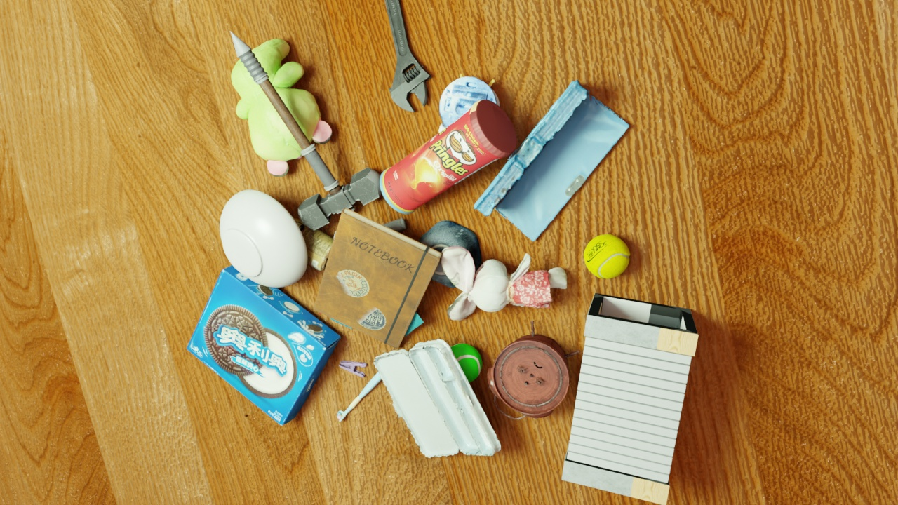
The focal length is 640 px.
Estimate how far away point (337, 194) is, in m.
0.981
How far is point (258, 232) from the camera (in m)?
1.032
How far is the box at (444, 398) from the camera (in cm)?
105.7
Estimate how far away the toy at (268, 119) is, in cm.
105.9
